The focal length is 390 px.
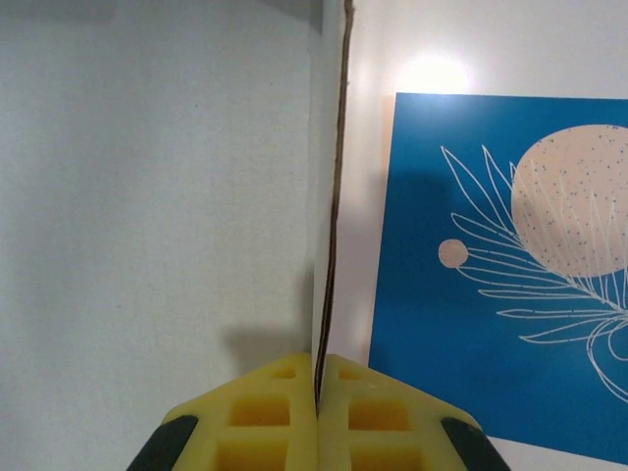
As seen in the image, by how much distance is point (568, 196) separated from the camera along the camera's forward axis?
440 millimetres

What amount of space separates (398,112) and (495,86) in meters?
0.11

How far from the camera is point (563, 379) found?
0.46 meters

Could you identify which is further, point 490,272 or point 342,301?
point 342,301

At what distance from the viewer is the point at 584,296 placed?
0.45 meters

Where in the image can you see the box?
(326, 246)

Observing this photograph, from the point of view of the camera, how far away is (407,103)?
467 millimetres

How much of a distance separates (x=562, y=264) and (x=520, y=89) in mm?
209

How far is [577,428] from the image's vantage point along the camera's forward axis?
1.523 feet

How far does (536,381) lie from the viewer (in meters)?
0.47

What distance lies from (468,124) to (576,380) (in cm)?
33.3

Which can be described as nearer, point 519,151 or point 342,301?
point 519,151

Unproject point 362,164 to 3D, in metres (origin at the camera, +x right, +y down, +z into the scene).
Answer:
(0.064, -0.090, 0.486)

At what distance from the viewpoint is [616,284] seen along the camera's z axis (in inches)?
17.26

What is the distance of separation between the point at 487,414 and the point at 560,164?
1.047 feet

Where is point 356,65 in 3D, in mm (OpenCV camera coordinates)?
(55, -210, 474)

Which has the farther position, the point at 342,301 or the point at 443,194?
the point at 342,301

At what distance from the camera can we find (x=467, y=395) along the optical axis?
19.26 inches
